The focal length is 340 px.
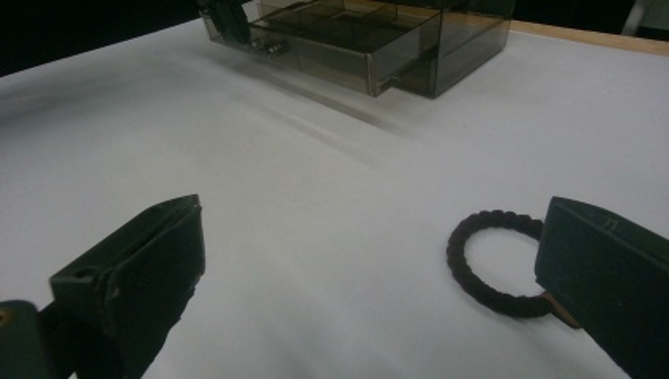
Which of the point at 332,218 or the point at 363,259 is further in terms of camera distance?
the point at 332,218

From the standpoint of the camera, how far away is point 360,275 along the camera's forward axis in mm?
172

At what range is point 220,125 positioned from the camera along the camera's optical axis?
0.29 meters

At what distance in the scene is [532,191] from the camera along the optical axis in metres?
0.20

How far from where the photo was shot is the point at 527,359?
0.445ft

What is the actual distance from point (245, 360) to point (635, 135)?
0.28 metres

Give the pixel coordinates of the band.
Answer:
(494, 264)

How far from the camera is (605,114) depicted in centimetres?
25.2

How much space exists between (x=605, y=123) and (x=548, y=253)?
22.5 centimetres

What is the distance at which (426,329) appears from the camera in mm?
148

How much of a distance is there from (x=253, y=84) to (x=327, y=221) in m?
0.21

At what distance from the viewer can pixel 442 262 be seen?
0.17 meters

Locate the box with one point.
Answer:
[371,40]

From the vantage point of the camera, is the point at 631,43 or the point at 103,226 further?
the point at 631,43

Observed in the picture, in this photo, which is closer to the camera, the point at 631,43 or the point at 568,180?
the point at 568,180

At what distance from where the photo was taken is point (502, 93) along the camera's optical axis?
11.32 inches

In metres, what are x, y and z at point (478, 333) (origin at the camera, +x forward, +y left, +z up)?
(0.145, -0.061, -0.061)

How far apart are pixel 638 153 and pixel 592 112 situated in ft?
0.17

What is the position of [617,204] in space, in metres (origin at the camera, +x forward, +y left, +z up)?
(0.189, -0.158, -0.009)
